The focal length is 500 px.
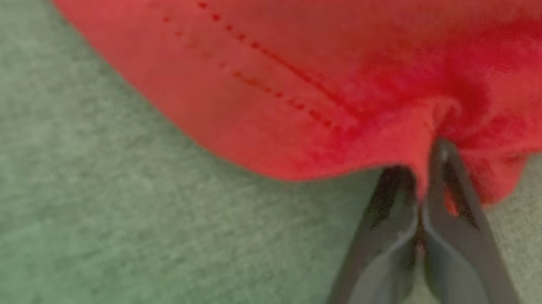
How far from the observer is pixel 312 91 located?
3.68 inches

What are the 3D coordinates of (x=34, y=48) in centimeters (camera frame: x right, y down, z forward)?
(-3.6, -1.6, 8.8)

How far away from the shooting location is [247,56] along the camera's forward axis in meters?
0.09

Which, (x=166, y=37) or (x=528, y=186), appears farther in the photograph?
(x=528, y=186)

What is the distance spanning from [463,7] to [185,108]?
0.05m

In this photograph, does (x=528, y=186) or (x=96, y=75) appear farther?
(x=528, y=186)

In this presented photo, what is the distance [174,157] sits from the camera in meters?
0.09

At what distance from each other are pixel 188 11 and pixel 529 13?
6.6 centimetres

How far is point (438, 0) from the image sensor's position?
3.41 inches

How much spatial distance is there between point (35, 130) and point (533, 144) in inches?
3.73

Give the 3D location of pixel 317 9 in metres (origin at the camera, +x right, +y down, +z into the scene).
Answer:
(0.008, -0.025, 0.086)

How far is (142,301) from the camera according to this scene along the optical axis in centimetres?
9.4

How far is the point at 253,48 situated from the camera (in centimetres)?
8.9

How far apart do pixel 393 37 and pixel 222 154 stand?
38mm

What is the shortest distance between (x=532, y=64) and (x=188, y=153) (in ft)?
0.24

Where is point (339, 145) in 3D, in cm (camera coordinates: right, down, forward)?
(1.3, -0.1, 9.6)

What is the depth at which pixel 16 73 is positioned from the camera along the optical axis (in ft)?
0.29

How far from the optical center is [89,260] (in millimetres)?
91

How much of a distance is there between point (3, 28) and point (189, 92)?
2.8 cm

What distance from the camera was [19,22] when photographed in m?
0.09
